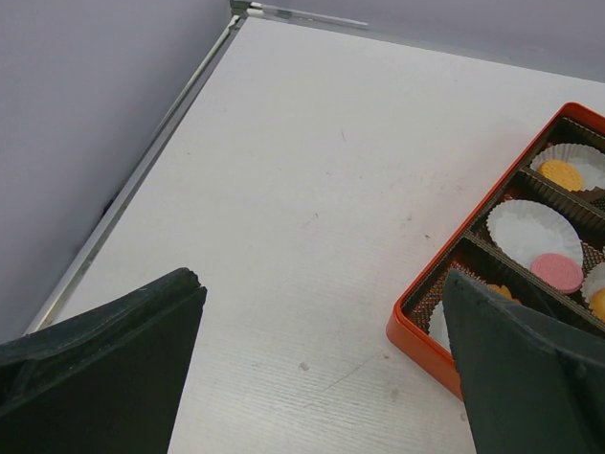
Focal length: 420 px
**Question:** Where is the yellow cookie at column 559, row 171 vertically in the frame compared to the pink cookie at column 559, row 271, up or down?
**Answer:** up

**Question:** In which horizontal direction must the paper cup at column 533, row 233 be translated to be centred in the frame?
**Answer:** left

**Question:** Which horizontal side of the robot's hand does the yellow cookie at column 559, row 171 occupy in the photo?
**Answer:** right

